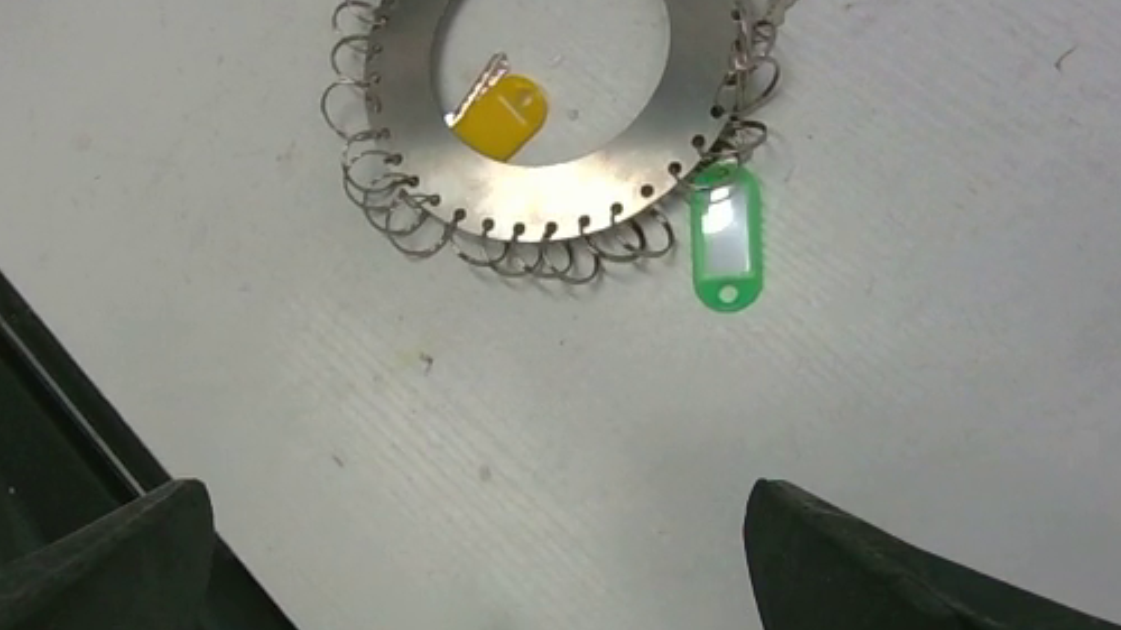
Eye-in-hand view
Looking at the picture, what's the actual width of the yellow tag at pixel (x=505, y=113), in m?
About 0.031m, judging by the image.

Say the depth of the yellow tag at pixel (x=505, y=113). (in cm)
About 31.3cm from the camera.

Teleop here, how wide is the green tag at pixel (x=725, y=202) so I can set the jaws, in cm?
Somewhere near 2.1cm.

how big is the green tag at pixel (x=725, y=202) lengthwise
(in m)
0.048m or so.

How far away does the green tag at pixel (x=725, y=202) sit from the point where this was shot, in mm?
Looks like 289mm.

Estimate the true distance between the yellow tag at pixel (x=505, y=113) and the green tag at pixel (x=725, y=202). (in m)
It comes to 0.084m.

